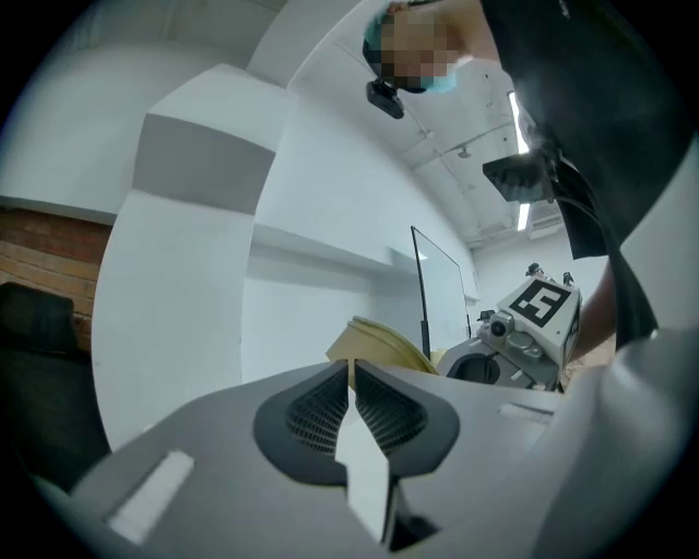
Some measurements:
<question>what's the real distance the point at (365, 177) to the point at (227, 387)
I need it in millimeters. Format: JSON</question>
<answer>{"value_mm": 1329}</answer>
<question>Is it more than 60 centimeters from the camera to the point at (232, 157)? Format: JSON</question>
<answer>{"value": false}</answer>
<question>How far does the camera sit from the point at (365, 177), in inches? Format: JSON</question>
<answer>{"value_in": 42.5}</answer>
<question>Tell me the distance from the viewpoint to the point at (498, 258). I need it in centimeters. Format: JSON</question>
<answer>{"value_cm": 377.5}</answer>
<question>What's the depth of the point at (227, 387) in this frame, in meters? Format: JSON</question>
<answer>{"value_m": 0.324}</answer>
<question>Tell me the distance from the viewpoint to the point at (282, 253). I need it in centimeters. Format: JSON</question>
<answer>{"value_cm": 72.7}</answer>
